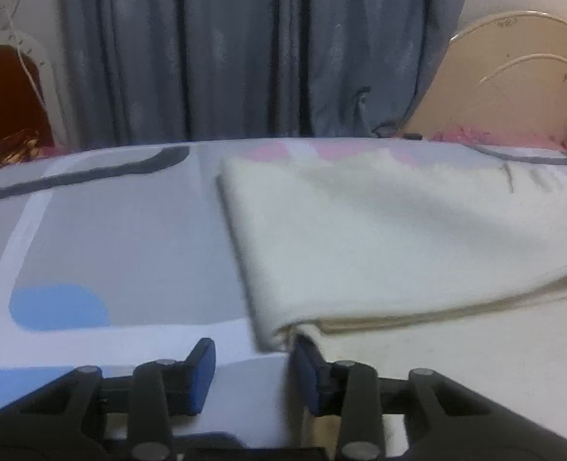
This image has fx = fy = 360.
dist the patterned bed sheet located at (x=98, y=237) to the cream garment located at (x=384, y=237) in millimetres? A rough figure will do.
175 mm.
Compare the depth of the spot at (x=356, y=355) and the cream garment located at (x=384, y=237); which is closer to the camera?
The spot at (x=356, y=355).
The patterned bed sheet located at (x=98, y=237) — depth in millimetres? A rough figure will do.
204 mm.
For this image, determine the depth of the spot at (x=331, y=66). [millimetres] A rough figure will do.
1015 mm.
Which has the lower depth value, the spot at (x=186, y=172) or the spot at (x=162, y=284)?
The spot at (x=162, y=284).
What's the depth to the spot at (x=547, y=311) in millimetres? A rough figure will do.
170 mm.
